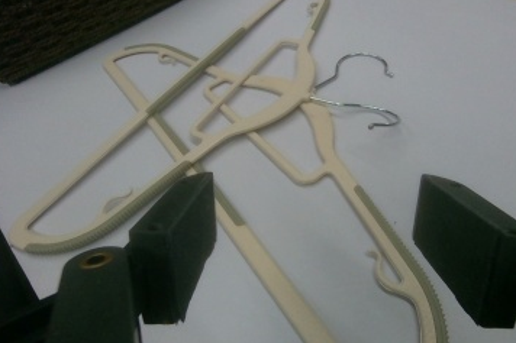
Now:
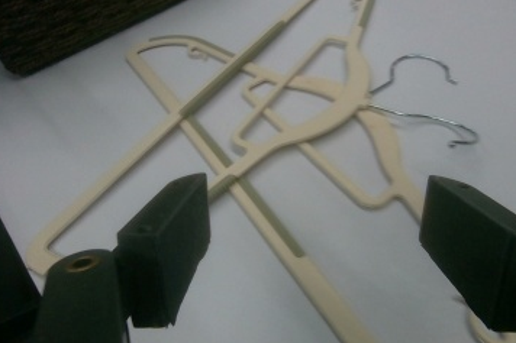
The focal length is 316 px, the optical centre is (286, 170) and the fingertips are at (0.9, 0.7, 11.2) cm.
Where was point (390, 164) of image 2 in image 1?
[325, 146]
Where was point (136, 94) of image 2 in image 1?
[112, 97]
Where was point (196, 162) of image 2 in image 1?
[159, 153]
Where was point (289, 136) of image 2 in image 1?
[239, 127]
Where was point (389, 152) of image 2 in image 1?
[324, 137]
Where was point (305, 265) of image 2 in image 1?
[244, 232]
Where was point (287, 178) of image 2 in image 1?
[235, 162]
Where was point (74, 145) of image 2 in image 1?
[54, 142]
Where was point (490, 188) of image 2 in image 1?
[413, 166]
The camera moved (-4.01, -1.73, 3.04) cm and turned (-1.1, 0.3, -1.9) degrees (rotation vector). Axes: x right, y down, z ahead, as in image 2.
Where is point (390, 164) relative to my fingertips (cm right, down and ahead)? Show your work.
Match in image 1: (325, 146)
Lens distortion: small
Without the rotation = (325, 146) rotated by (1.1, -0.3, 1.9) degrees = (324, 141)
Shift in x = 324 - 390 = -66 px
Pixels from centre = 324 - 286 = 38 px
Depth = (focal length * move right - pixels from centre * move ahead) / shift = (316 * (-4.01) - 38 * 3.04) / (-66) = (-1267.16 - 115.52) / (-66) = -1382.68 / (-66) = 20.9 cm
Right of the camera = (x - centre x) * depth / focal length = (390 - 286) * 20.9 / 316 = 6.9 cm
Down from the camera = (y - centre y) * depth / focal length = (164 - 170) * 20.9 / 316 = -0.4 cm
Offset = (right, down, depth) - fingertips = (6.9, -0.4, 20.9) - (0.9, 0.7, 11.2) = (6.0, -1.1, 9.7) cm
Would the fingertips close on that exact spot? no
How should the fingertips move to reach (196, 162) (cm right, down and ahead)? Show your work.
Match in image 1: (159, 153)
Lens distortion: small
Without the rotation = (159, 153) rotated by (1.1, -0.3, 1.9) degrees = (158, 143)
Shift in x = 158 - 196 = -38 px
Pixels from centre = 158 - 286 = -128 px
Depth = (focal length * move right - pixels from centre * move ahead) / shift = (316 * (-4.01) - (-128) * 3.04) / (-38) = (-1267.16 - (-389.12)) / (-38) = -878.04 / (-38) = 23.1 cm
Right of the camera = (x - centre x) * depth / focal length = (196 - 286) * 23.1 / 316 = -6.6 cm
Down from the camera = (y - centre y) * depth / focal length = (162 - 170) * 23.1 / 316 = -0.6 cm
Offset = (right, down, depth) - fingertips = (-6.6, -0.6, 23.1) - (0.9, 0.7, 11.2) = (-7.5, -1.3, 11.9) cm
Would the fingertips close on that exact spot? no
